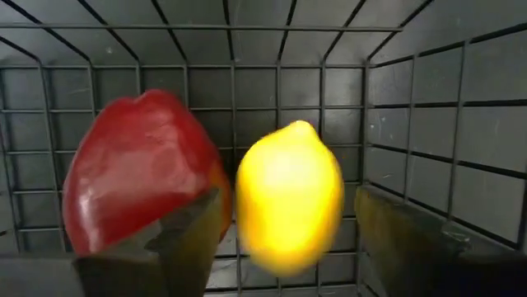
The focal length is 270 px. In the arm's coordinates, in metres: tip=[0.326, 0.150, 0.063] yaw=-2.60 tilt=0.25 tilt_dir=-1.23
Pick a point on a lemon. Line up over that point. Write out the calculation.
Lemon: at (288, 198)
Spot straight below the gripper: (290, 197)
Error right in the image ≈ -0.001 m
Error up in the image ≈ 0.001 m
Image right, in the arm's axes = (cos(yaw), sin(yaw)) = (cos(-2.60), sin(-2.60)) = (-0.857, -0.516)
Image up, in the arm's axes = (-sin(yaw), cos(yaw)) = (0.516, -0.857)
Move = error right × image right + error up × image up = -0.001 × (-0.857, -0.516) + 0.001 × (0.516, -0.857) = (0.001, 0.000) m
Goal = tip + move = (0.326, 0.150) + (0.001, 0.000) = (0.327, 0.150) m
Distance to move = √(0.001² + 0.000²) = 0.001 m
Lined up before moving (within 0.02 m)? 0.001 < 0.02, so yes
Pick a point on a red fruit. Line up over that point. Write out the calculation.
Red fruit: at (137, 177)
Spot straight below the gripper: (290, 197)
Error right in the image ≈ -0.060 m
Error up in the image ≈ 0.009 m
Image right, in the arm's axes = (cos(yaw), sin(yaw)) = (cos(-2.60), sin(-2.60)) = (-0.857, -0.516)
Image up, in the arm's axes = (-sin(yaw), cos(yaw)) = (0.516, -0.857)
Move = error right × image right + error up × image up = -0.060 × (-0.857, -0.516) + 0.009 × (0.516, -0.857) = (0.056, 0.023) m
Goal = tip + move = (0.326, 0.150) + (0.056, 0.023) = (0.382, 0.173) m
Distance to move = √(0.056² + 0.023²) = 0.061 m
Lined up before moving (within 0.02 m)? 0.061 ≥ 0.02, so no
